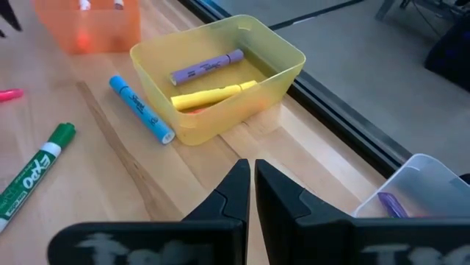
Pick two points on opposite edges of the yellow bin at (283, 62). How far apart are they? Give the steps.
Physical size: about 14.2 cm
Edge pixels: (205, 24), (233, 126)
Apparent size = sqrt((233 - 205)^2 + (126 - 24)^2) = 106 px
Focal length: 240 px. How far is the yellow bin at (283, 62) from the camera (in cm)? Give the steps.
Depth = focal length * physical size / apparent size = 240 * 14.2 / 106 = 32.2 cm
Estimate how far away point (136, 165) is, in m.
0.254
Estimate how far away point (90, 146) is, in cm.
26.1
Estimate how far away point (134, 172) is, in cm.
24.9
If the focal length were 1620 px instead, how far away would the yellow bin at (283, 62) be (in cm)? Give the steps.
Depth = focal length * physical size / apparent size = 1620 * 14.2 / 106 = 217.0 cm
